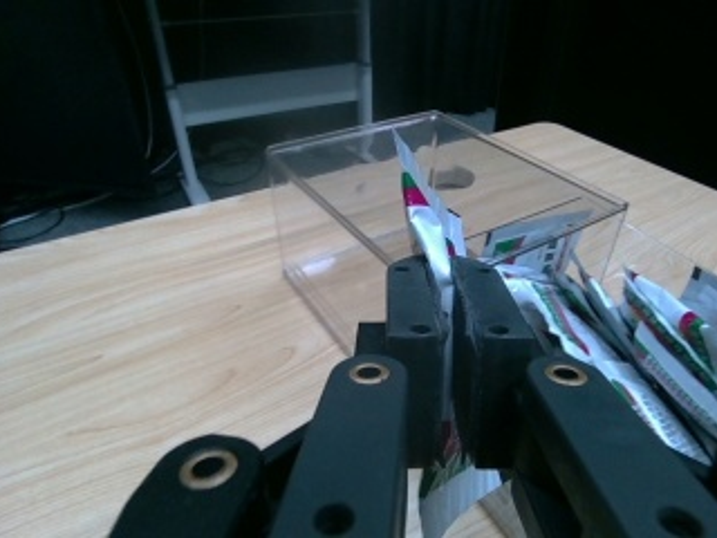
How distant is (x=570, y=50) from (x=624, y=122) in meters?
0.257

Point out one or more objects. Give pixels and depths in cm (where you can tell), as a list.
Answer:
- box (352, 184): 39.4 cm
- sachet (424, 218)

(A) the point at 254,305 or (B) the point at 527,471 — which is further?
(A) the point at 254,305

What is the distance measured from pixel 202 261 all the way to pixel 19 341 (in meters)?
0.140

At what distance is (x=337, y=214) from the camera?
0.272 m

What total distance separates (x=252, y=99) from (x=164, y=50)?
0.320 m

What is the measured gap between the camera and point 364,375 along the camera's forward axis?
0.073 metres

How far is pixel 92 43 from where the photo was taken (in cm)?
131.0

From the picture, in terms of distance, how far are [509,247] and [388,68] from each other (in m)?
2.002

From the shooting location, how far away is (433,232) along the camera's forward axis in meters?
0.124

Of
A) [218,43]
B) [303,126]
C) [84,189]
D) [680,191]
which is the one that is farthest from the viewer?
[303,126]

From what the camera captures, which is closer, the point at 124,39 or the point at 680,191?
the point at 680,191

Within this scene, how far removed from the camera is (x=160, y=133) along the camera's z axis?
1767mm

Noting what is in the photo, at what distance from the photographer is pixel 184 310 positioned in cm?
37.8

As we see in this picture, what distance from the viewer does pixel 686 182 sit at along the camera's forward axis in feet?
1.774

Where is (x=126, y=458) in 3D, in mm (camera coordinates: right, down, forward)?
(-129, 106, 280)

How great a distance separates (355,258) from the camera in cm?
27.3

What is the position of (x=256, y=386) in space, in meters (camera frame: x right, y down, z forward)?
(-0.065, 0.076, 0.319)
